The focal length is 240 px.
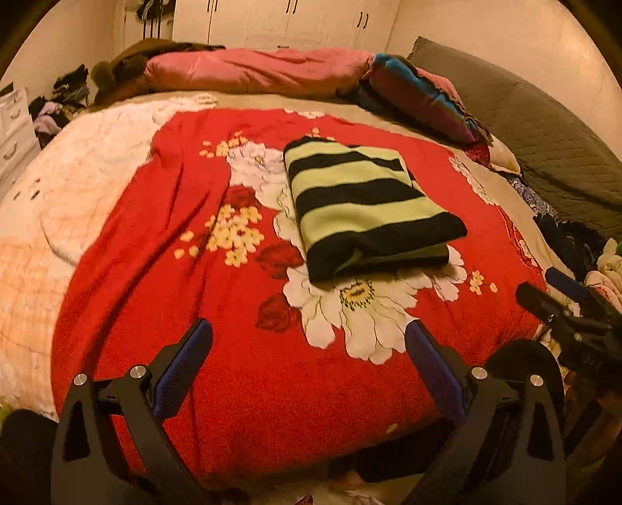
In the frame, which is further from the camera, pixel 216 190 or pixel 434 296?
pixel 216 190

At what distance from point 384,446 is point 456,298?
0.20 m

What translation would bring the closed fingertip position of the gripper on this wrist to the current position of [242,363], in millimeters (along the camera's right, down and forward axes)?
(-58, 60, 58)

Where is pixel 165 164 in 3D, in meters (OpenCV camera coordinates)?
(-0.243, -0.156, 0.330)

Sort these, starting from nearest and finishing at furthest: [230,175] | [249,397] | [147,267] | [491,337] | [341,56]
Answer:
1. [249,397]
2. [147,267]
3. [491,337]
4. [230,175]
5. [341,56]

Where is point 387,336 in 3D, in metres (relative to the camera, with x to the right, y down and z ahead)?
(0.081, 0.084, 0.227)

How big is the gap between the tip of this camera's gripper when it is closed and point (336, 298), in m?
0.12

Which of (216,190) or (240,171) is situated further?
(240,171)

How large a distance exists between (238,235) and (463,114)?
1.01 meters

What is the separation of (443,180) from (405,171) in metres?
0.24

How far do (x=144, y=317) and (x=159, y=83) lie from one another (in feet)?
3.28

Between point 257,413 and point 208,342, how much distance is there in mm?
106

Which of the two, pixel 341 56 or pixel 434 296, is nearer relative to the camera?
pixel 434 296

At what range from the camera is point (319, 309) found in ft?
0.78

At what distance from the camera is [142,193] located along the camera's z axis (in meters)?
0.28

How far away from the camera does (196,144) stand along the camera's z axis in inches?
15.11

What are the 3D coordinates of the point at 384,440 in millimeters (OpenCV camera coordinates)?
(72, 177, 170)

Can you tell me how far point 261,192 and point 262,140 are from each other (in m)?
0.17

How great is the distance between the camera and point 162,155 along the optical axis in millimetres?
334

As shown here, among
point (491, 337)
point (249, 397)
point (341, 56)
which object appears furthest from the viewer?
point (341, 56)

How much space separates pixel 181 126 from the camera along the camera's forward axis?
40.4cm

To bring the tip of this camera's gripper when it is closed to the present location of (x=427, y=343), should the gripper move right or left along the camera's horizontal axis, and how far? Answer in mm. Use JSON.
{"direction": "right", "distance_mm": 50}

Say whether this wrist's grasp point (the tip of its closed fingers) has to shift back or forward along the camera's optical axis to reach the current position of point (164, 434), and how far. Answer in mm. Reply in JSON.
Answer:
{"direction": "back", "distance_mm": 88}

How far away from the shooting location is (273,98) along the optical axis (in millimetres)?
693

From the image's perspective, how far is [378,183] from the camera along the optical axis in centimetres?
29.8

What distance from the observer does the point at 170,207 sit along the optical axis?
276 mm

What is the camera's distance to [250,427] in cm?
15.5
